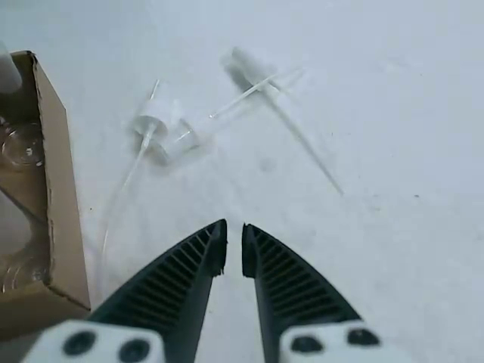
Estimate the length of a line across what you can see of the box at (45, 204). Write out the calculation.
True size ≈ 15.7 cm
Edges: (45, 75), (45, 327)
Size in pixels = 327 - 75 = 252 px
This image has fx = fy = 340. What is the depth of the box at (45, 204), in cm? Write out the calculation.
Distance = focal length * true size / size in pixels = 340 * 15.7 / 252 = 21.2 cm
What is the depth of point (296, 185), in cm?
23.7
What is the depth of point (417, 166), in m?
0.249
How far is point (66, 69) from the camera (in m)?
0.284
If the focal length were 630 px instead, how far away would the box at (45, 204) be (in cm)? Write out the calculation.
Distance = focal length * true size / size in pixels = 630 * 15.7 / 252 = 39.2 cm
